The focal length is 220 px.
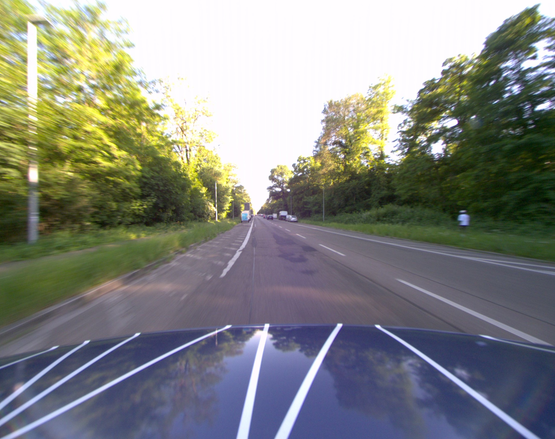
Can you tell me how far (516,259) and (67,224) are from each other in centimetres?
1921

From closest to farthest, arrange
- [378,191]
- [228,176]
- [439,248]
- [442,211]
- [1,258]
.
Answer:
[1,258], [439,248], [442,211], [378,191], [228,176]

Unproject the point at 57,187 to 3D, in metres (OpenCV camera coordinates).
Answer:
(-10.01, -1.46, 9.28)

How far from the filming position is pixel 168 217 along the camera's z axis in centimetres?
2132

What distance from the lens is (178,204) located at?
1892cm

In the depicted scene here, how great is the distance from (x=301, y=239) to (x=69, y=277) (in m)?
10.6

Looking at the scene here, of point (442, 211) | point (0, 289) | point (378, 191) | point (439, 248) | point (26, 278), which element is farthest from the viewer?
point (378, 191)

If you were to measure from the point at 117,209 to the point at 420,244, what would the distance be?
56.9 feet

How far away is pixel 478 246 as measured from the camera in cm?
993

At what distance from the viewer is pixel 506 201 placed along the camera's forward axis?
15157 mm

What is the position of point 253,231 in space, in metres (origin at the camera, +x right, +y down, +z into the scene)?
(-2.39, 1.18, 21.33)

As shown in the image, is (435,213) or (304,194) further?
(304,194)

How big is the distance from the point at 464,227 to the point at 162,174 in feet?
70.2

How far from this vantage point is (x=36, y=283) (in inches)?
146

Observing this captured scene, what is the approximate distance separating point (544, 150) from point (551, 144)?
34cm

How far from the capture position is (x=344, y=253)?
8.48m

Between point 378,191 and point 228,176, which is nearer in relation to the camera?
point 378,191

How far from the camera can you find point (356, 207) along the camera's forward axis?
39408mm

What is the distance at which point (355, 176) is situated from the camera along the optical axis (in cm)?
4077

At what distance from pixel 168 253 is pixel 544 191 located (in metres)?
20.9

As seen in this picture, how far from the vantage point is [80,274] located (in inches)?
169

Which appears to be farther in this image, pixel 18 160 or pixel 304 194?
pixel 304 194

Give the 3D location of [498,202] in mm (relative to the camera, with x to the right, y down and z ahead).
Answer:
(15081, -1213, 15470)
